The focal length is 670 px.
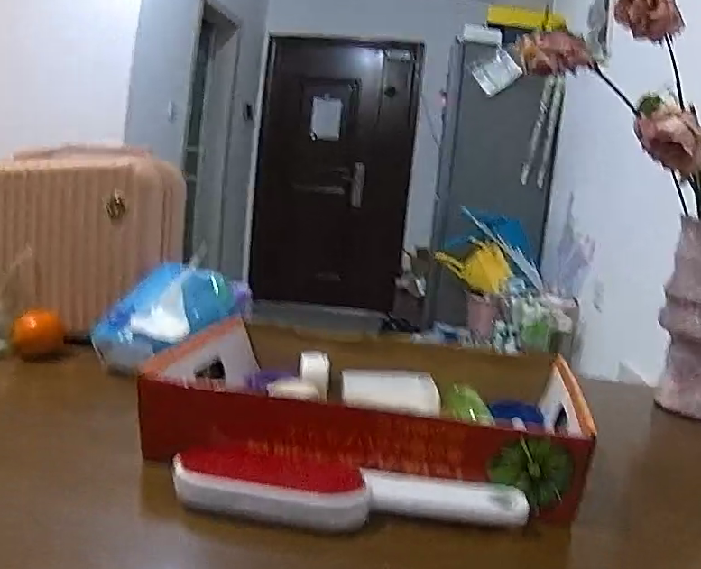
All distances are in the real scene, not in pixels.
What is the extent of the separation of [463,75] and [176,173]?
8.684ft

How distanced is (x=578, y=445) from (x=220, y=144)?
432.4 centimetres

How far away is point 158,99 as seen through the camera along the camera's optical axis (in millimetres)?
3316

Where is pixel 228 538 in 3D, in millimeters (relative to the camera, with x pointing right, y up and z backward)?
(-77, -153, -386)

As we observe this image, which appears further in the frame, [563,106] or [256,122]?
[256,122]

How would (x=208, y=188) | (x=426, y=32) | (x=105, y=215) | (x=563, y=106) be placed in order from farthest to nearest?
1. (x=426, y=32)
2. (x=208, y=188)
3. (x=563, y=106)
4. (x=105, y=215)

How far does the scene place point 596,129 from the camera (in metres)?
2.398

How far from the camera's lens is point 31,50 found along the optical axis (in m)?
2.940

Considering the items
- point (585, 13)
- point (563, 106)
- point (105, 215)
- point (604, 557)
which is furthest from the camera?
point (563, 106)

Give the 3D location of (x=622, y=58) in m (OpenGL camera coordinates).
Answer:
(0.887, 0.810, -2.070)

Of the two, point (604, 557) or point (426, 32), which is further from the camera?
point (426, 32)

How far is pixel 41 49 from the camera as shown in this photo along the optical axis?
293.5cm

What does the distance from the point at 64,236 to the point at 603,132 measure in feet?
6.581

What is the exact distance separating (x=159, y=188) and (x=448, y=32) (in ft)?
14.915

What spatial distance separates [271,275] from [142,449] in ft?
15.753

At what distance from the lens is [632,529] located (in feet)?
1.412

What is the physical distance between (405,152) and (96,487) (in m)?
4.778

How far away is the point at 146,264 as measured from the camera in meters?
0.804

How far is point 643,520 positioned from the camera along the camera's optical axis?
0.445m

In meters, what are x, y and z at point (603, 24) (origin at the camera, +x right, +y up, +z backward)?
(0.912, 1.026, -2.290)

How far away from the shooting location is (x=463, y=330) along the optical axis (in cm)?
321.5

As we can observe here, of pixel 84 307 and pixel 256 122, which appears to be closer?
pixel 84 307

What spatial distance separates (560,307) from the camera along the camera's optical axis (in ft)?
7.422
